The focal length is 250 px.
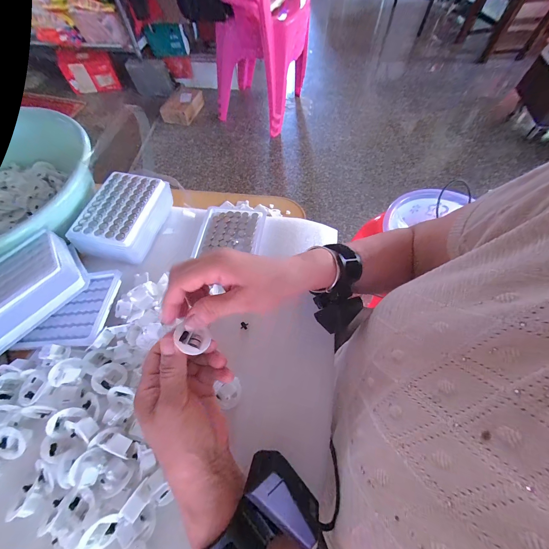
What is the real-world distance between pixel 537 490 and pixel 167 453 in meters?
0.225

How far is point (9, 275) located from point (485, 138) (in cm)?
234.9

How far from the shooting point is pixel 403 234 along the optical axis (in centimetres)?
34.0

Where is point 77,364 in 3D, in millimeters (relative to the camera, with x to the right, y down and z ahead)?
(-216, 99, 276)

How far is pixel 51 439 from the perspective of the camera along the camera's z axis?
250 millimetres

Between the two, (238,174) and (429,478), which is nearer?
(429,478)

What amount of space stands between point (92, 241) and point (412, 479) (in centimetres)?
41.4

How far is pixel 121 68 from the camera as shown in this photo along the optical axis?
5.861ft

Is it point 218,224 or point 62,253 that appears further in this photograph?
point 218,224

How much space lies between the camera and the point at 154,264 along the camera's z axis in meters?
0.363

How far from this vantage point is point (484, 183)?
1.470m

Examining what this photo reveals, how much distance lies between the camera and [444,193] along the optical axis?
2.123ft

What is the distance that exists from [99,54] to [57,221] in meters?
2.190

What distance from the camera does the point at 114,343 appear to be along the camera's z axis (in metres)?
0.308

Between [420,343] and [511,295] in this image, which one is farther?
[420,343]

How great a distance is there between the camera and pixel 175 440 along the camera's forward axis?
19.6 centimetres

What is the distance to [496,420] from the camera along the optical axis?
0.479 feet

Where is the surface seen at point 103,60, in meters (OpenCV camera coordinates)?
(-1.192, -1.488, 1.753)

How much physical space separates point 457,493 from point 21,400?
380 millimetres

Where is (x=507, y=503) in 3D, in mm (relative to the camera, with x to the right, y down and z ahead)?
(112, 110, 121)

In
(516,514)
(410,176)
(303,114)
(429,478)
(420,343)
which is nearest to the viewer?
(516,514)

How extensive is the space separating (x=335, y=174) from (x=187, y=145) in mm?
964

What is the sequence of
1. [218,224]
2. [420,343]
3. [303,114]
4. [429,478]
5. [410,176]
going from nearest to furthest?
1. [429,478]
2. [420,343]
3. [218,224]
4. [410,176]
5. [303,114]
